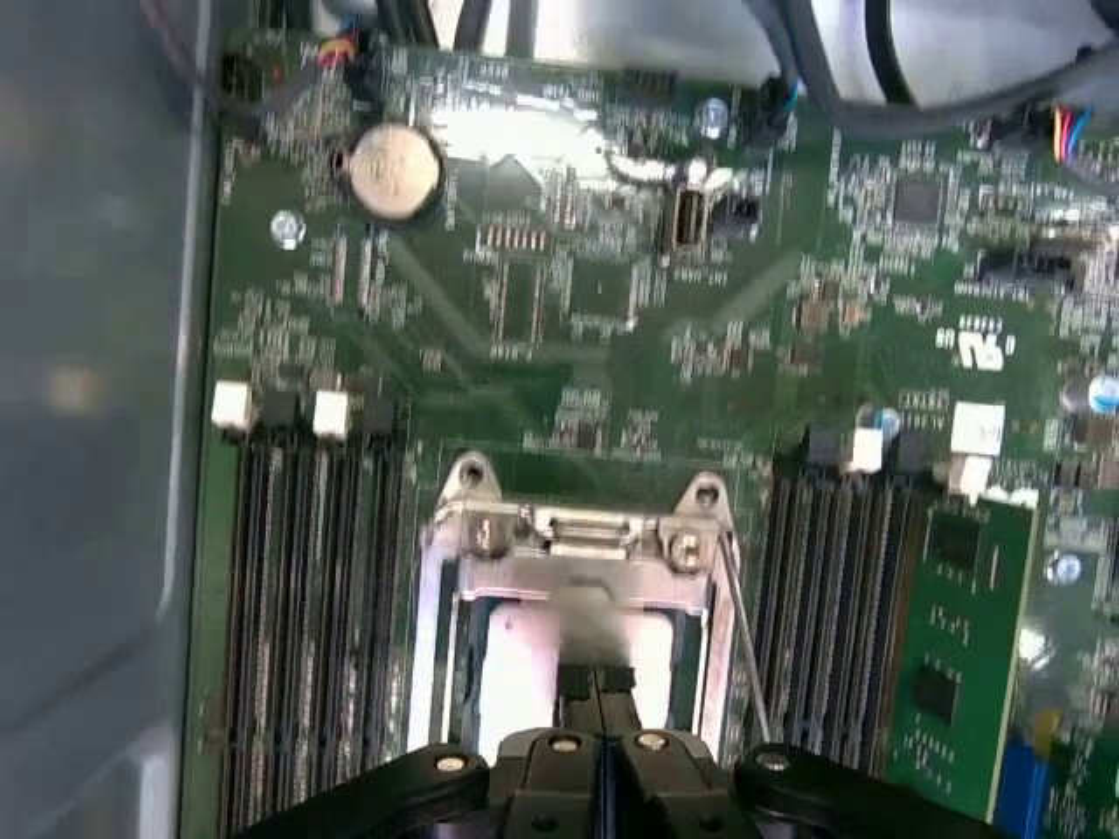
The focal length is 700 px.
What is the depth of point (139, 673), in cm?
14.5
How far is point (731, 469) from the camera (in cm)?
16.6
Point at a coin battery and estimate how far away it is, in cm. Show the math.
Location: (394, 170)
Edges: (360, 137), (428, 205)
Span in pixels = sqrt((428 - 360)^2 + (205 - 137)^2) = 96 px
Actual span: about 2.1 cm
Distance = focal length * actual span / span in pixels = 700 * 2.1 / 96 = 15.3 cm
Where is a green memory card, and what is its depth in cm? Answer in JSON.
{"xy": [953, 649], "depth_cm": 15.0}
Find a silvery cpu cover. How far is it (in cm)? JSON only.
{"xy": [577, 540], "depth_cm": 15.9}
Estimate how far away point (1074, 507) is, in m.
0.172
